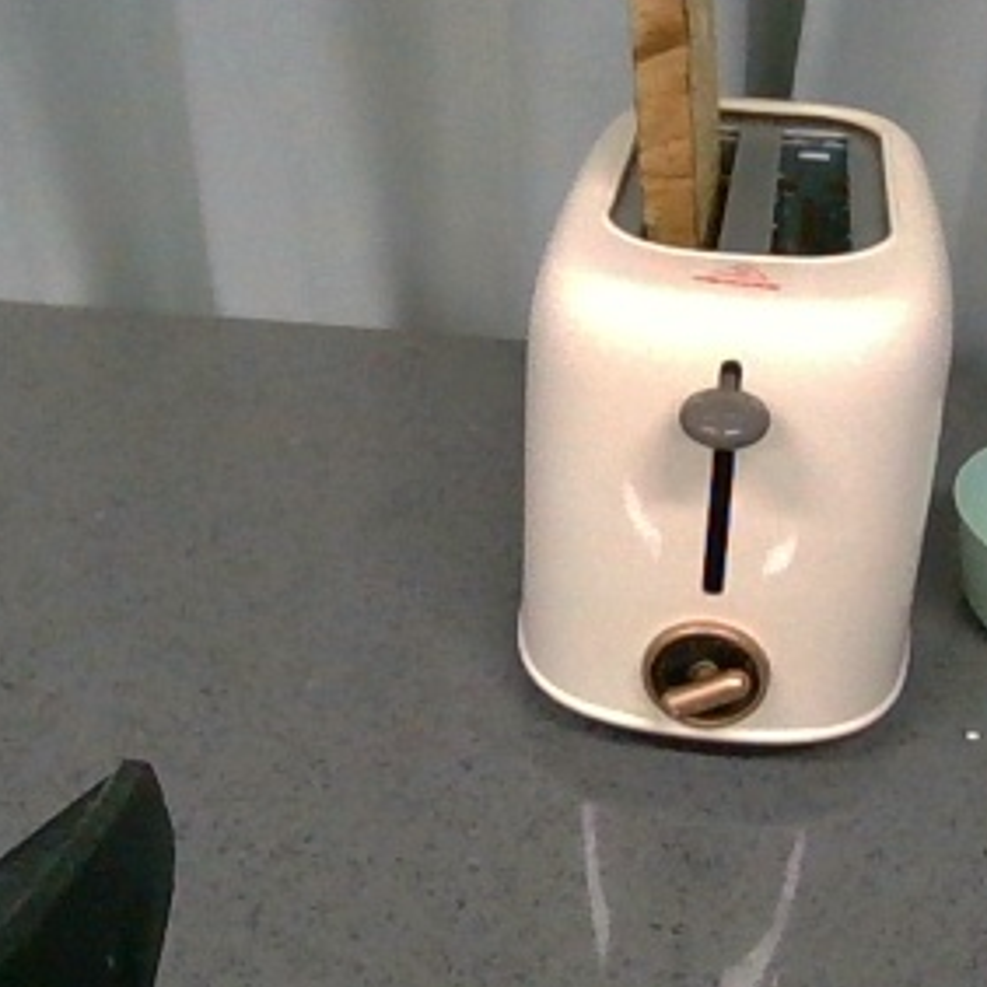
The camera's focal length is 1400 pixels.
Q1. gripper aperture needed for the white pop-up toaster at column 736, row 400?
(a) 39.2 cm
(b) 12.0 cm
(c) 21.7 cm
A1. (b) 12.0 cm

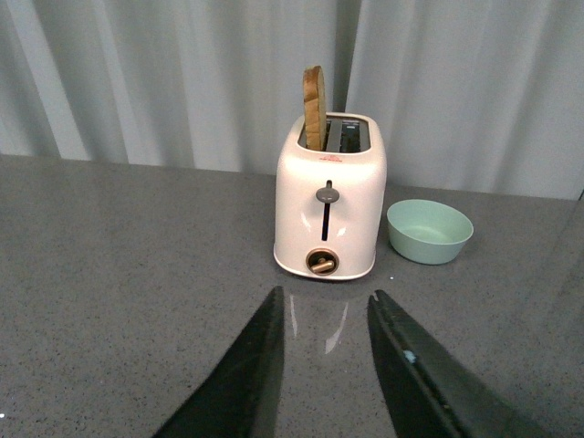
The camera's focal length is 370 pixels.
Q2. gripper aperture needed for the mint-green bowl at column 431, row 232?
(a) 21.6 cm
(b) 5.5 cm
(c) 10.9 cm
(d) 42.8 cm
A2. (c) 10.9 cm

